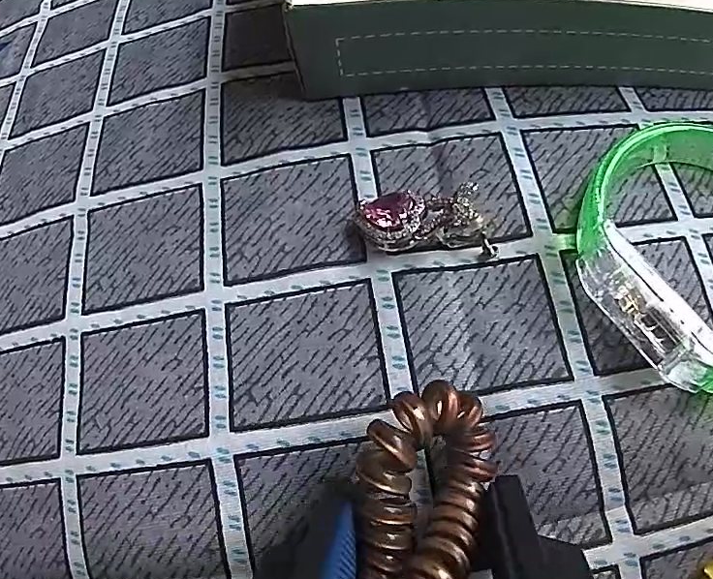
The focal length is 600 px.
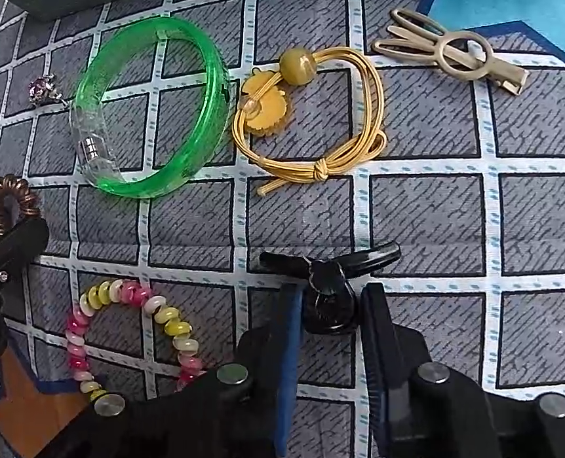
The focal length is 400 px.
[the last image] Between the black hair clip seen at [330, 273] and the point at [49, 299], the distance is 144 mm.
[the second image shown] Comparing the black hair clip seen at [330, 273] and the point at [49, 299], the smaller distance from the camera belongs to the black hair clip seen at [330, 273].
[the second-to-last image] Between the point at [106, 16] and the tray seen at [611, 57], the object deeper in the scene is the point at [106, 16].
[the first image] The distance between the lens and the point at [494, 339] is 139 mm.
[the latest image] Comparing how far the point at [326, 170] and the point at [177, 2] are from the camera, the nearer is the point at [326, 170].
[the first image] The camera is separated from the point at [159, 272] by 157 mm.
